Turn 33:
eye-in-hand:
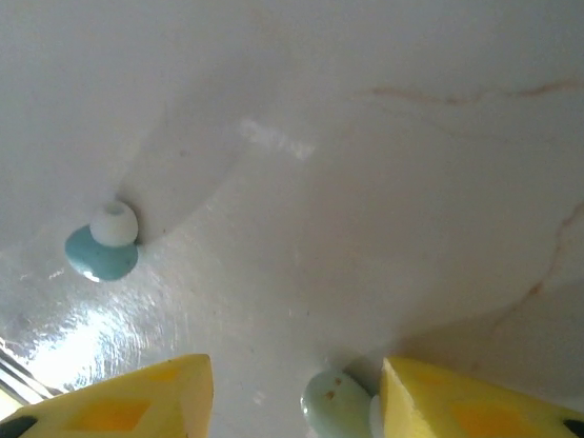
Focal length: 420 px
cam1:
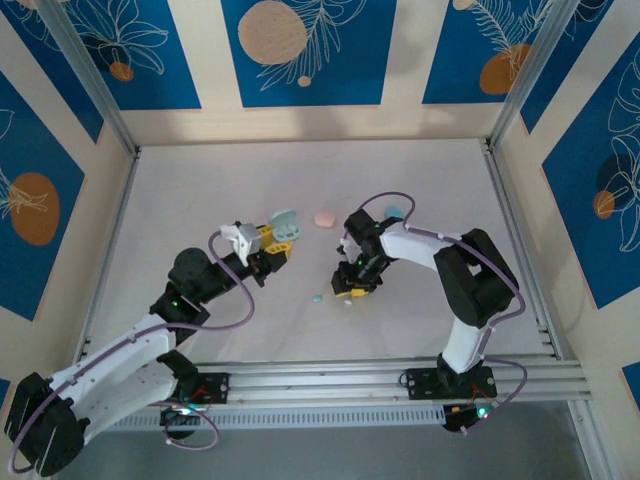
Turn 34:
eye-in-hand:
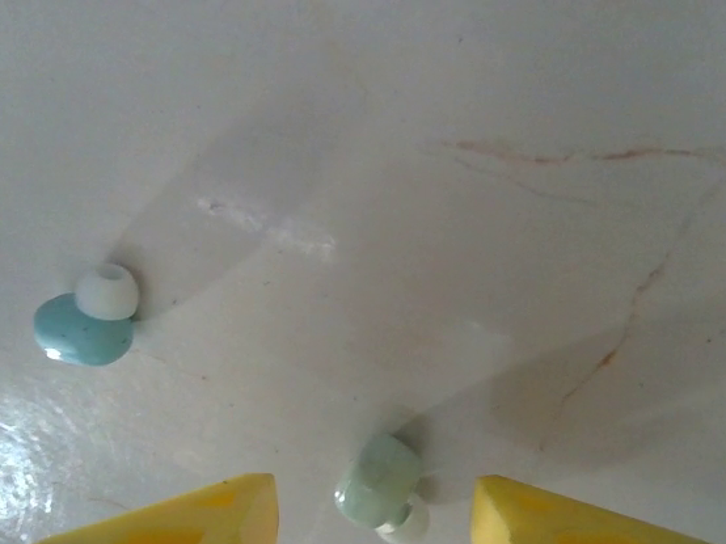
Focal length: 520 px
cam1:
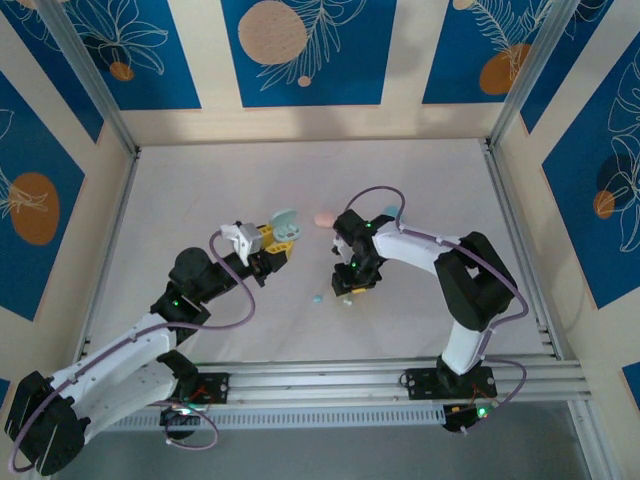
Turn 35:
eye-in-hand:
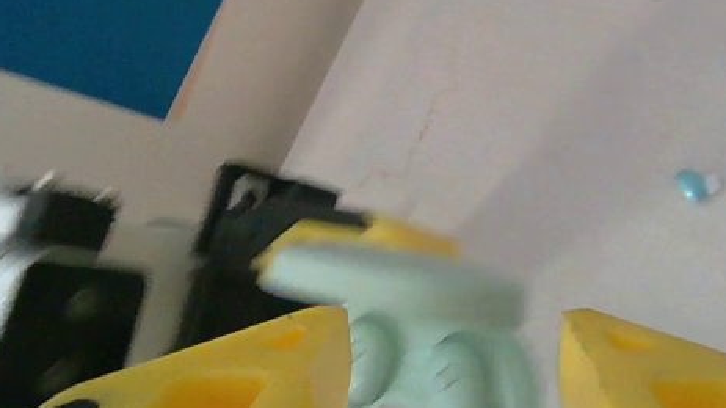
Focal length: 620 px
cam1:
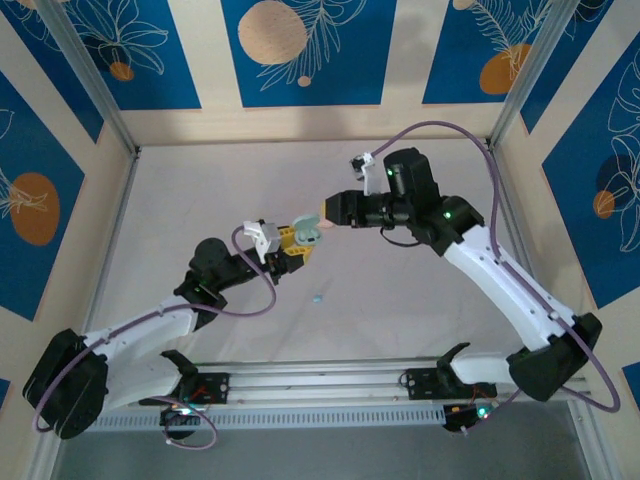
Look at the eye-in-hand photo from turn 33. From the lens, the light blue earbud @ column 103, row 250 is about 4.4 inches away.
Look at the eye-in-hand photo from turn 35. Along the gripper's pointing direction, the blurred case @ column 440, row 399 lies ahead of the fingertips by 0.9 inches.
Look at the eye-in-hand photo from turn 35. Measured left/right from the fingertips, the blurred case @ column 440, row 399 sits 0.1 inches to the left.
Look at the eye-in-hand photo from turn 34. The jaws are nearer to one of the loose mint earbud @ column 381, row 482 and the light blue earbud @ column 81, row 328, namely the loose mint earbud.
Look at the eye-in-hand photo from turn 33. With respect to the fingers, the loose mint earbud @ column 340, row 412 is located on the right.
